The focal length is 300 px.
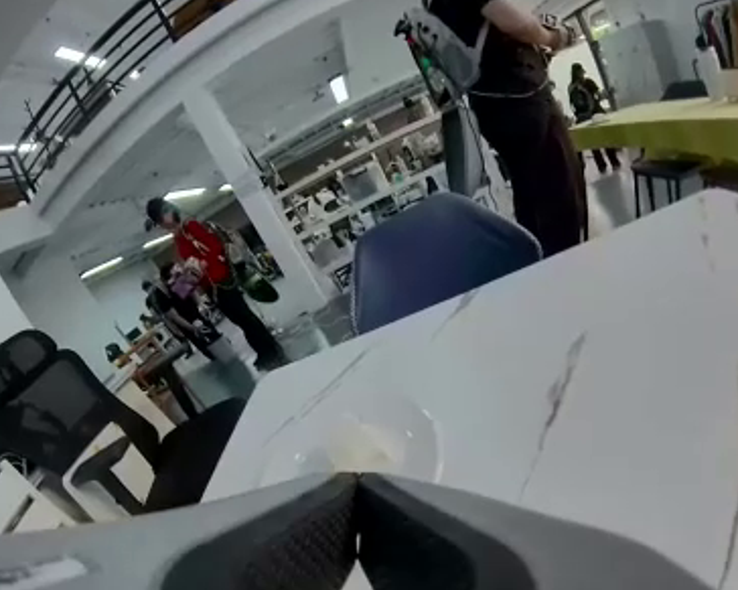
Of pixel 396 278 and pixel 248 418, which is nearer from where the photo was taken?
pixel 248 418

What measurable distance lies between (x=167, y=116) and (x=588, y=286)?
10.481ft

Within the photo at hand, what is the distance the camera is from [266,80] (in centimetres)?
289.6

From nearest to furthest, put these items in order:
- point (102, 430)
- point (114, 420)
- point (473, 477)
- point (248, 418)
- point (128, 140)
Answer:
point (473, 477), point (248, 418), point (102, 430), point (114, 420), point (128, 140)

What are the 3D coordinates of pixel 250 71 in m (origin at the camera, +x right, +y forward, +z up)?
(-1.084, 2.452, 2.099)

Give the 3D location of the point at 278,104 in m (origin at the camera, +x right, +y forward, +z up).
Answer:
(-1.159, 3.634, 2.510)

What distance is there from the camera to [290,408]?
0.309m

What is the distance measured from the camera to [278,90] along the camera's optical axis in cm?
331.9

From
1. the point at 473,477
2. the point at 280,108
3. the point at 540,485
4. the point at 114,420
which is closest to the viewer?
the point at 540,485

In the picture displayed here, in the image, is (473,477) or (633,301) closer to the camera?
(473,477)

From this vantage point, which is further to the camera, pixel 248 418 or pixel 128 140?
pixel 128 140

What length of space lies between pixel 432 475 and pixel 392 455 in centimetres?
3.7

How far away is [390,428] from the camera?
22.4 cm

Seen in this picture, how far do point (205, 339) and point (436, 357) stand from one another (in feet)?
9.646

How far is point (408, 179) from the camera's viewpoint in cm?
266.9

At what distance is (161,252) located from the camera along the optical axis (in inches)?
179.54

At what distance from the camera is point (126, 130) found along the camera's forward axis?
219.3 centimetres

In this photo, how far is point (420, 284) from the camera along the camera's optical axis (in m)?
0.630

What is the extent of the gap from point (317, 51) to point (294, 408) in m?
3.879

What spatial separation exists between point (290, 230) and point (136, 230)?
3124 mm

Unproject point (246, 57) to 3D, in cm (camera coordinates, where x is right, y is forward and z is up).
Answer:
(-97.9, 209.8, 195.4)

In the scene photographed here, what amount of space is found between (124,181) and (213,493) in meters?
4.175

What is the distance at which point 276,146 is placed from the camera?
8.210ft
